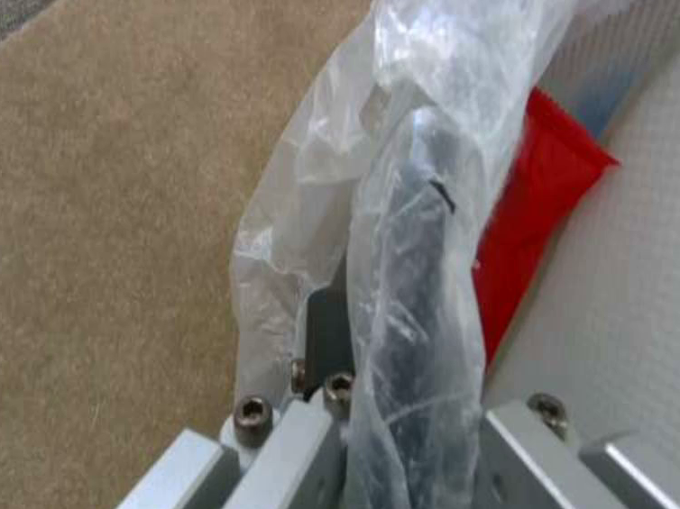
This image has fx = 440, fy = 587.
Q1. Of the two, the surface at column 160, row 221 and the surface at column 204, row 112, which is closest to the camera? Reply in plain English.
A1. The surface at column 160, row 221 is closer to the camera.

Q2. Tell me how far into the scene the surface at column 7, row 221 sits, measured from the camera. Reply in plain English.
A2. 0.366 m, roughly.

Q3. From the camera's point of view, which is nearer: the surface at column 243, row 149 or the surface at column 119, row 452? Reply in plain English.
A3. Should be the surface at column 119, row 452.

Q4. Compute the depth of the surface at column 5, row 219 in camera coordinates. Reply in plain English.
A4. Roughly 0.365 m from the viewpoint.

